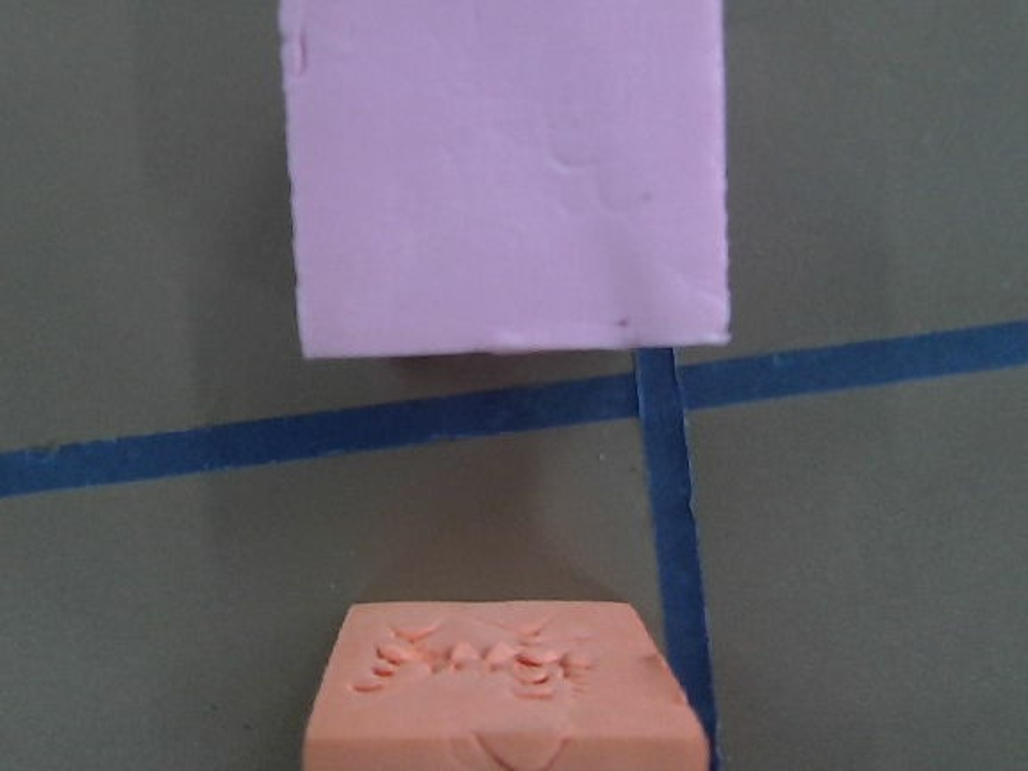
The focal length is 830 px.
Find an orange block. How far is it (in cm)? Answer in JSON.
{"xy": [434, 686], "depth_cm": 14.2}
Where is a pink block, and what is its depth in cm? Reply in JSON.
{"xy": [505, 82], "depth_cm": 11.9}
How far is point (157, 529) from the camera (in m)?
0.181
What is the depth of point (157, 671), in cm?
18.3
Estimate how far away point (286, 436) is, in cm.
18.0
